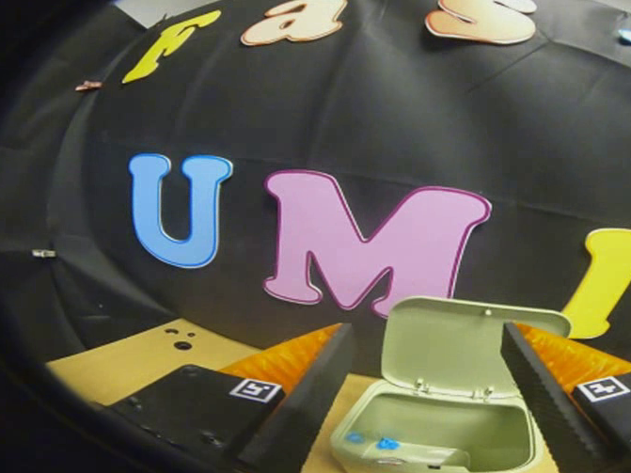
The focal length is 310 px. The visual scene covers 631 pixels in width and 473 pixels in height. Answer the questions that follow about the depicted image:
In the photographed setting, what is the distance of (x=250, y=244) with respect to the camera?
1.871 ft

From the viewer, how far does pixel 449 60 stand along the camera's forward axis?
0.363 m

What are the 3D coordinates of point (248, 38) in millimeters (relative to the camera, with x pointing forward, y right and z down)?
(487, -192, -448)

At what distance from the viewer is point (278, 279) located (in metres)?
0.574

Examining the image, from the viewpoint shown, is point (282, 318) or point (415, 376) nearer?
point (415, 376)

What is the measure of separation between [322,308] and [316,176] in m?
0.281

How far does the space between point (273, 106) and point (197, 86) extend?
0.225 metres

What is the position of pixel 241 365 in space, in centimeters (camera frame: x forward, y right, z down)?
(11.3, -3.6, 6.0)

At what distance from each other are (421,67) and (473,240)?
0.334m

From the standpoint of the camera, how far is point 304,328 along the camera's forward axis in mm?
617

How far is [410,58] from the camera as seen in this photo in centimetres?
38.9

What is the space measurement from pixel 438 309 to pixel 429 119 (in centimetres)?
31.7

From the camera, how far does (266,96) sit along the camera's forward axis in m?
0.490

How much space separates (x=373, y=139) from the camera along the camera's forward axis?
43.4 centimetres

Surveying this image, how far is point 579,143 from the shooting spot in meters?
0.298

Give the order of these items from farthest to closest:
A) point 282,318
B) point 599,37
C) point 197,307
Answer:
point 197,307
point 282,318
point 599,37

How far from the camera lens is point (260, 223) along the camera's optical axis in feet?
1.787

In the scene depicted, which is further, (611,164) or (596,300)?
(596,300)

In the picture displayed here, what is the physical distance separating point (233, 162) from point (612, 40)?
2.531 ft

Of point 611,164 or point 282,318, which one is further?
point 282,318

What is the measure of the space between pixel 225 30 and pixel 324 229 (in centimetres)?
56.6

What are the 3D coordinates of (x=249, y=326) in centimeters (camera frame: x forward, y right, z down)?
(70.2, -17.9, 24.7)

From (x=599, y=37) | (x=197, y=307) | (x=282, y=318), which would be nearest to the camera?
(x=599, y=37)
